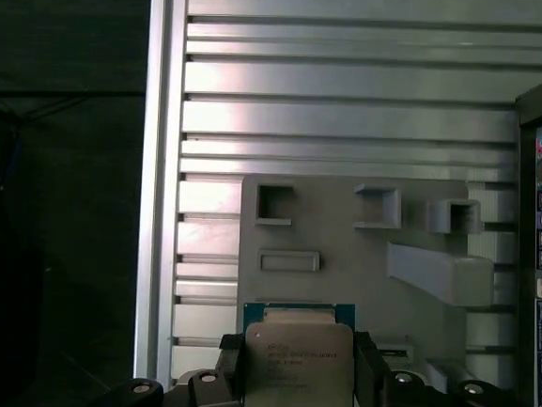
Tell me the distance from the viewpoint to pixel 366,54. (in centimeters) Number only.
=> 37.0
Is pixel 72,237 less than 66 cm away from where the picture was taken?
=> No.
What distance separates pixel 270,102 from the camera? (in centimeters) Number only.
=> 37.0
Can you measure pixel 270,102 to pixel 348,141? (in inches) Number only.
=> 3.4
